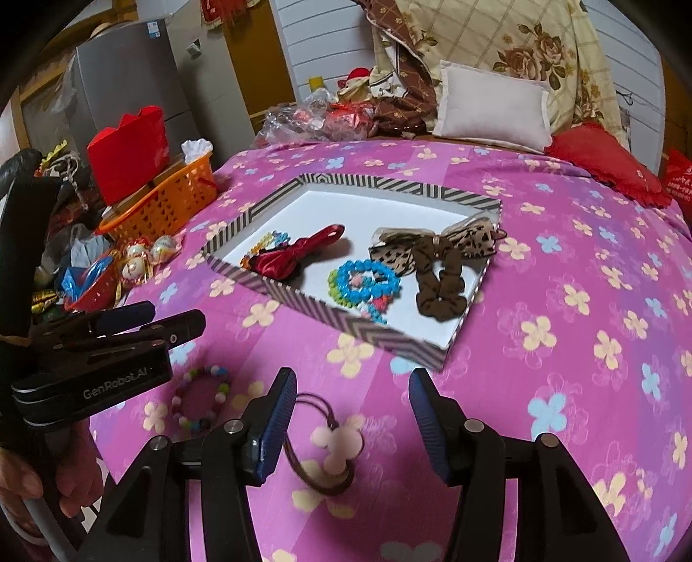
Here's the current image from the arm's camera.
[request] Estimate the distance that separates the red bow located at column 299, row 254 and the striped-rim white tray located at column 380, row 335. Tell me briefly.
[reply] Approximately 138 millimetres.
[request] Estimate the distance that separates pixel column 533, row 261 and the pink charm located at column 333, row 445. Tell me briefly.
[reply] Approximately 273 millimetres.
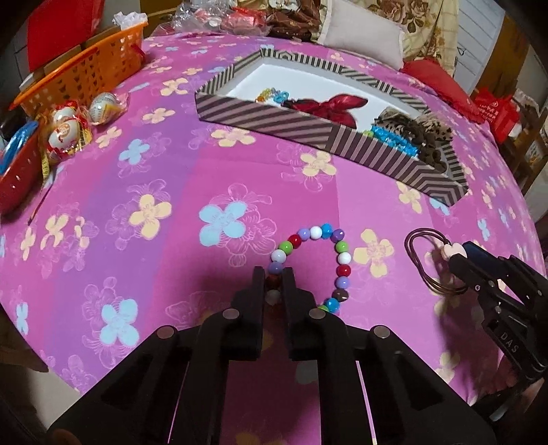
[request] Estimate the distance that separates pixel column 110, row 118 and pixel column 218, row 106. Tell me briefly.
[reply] Approximately 167 millimetres.
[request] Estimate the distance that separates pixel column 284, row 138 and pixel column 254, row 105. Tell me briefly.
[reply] Approximately 46 millimetres.
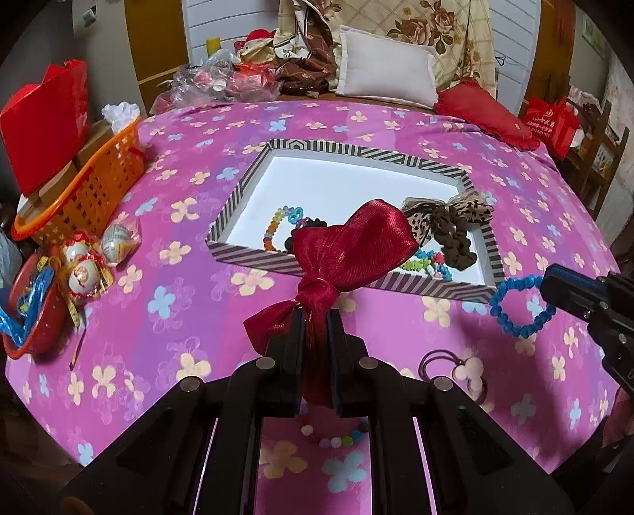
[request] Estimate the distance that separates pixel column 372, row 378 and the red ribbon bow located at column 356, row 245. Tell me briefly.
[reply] Approximately 68 millimetres.
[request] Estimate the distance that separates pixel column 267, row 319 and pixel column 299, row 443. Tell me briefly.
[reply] Approximately 120 millimetres.
